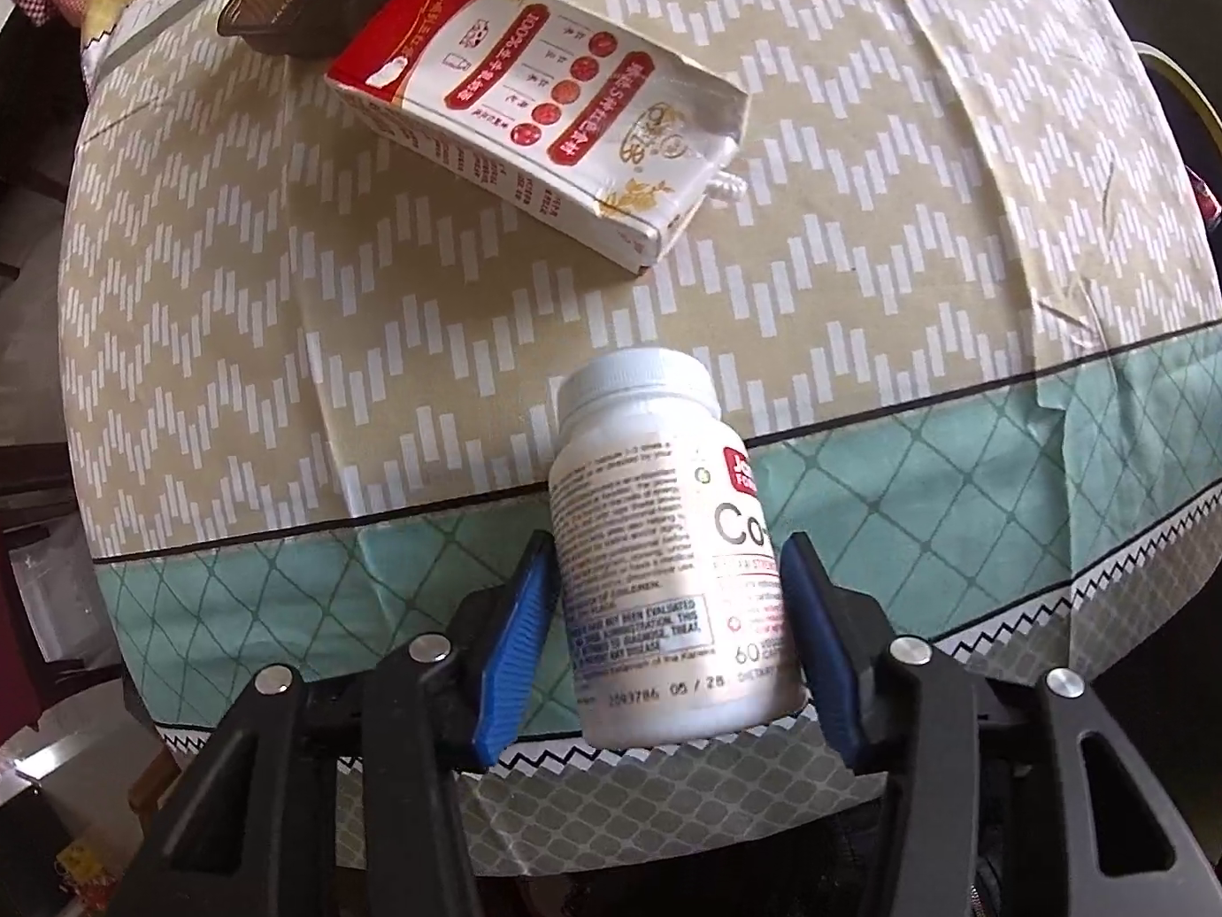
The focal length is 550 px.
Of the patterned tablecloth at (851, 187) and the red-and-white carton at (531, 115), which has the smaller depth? red-and-white carton
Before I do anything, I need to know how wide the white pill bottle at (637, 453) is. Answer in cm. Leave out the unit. 4.1
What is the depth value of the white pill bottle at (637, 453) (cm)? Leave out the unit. 10.3
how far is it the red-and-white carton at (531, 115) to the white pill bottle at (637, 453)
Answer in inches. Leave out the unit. 3.5
